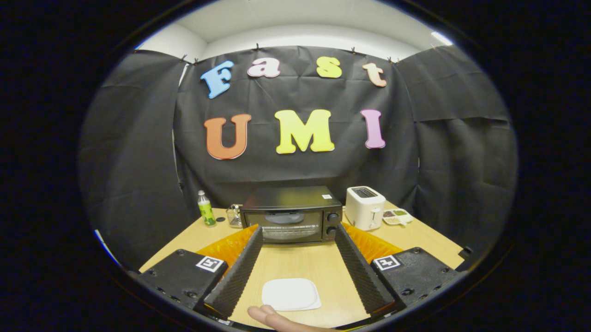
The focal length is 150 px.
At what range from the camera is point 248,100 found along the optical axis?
875 mm

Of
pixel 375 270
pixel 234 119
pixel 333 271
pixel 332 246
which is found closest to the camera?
pixel 375 270

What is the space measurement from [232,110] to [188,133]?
0.365 metres

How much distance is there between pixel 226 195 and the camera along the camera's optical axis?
0.880 m

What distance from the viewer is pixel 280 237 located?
482 mm

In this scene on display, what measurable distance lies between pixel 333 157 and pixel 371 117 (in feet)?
1.481

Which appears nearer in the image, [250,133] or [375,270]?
[375,270]

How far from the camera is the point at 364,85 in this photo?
901 millimetres

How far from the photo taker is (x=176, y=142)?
2.594 ft

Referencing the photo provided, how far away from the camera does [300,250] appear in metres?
0.480

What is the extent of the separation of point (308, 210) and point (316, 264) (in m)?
0.212

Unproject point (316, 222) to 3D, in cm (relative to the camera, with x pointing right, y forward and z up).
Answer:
(5.8, 47.1, -18.9)

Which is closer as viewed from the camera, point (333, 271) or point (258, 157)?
point (333, 271)

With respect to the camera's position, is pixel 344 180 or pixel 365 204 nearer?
pixel 365 204

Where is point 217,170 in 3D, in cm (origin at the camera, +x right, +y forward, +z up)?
(-52.2, 86.5, 1.3)

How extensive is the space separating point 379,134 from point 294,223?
881 millimetres

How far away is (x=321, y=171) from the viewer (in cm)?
91.3

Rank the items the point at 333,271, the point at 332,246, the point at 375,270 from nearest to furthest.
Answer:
the point at 375,270 → the point at 333,271 → the point at 332,246

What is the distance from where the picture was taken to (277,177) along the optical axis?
0.898 meters

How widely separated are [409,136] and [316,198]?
0.996m

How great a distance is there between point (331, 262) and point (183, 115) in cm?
131.3

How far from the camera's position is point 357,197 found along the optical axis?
58.1 centimetres

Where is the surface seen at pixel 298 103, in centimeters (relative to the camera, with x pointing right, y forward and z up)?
(-0.8, 90.9, 52.3)
